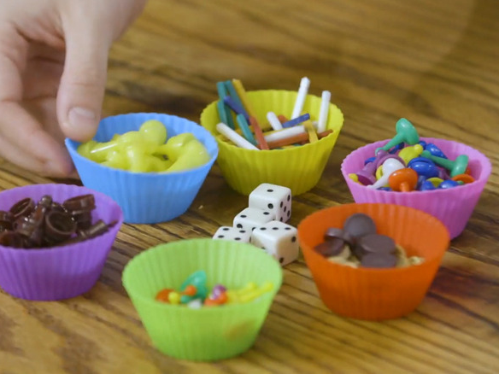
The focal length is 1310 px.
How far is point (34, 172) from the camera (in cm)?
70.1
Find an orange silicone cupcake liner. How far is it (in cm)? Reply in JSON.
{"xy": [376, 281], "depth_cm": 55.8}
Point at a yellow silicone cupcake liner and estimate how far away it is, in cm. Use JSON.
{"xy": [274, 161], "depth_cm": 67.7}
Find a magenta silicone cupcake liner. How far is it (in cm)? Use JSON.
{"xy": [51, 260], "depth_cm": 57.9}
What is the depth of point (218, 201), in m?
0.683
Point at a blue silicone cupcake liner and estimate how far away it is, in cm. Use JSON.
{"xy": [146, 184], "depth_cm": 64.1}
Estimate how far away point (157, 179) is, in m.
0.639
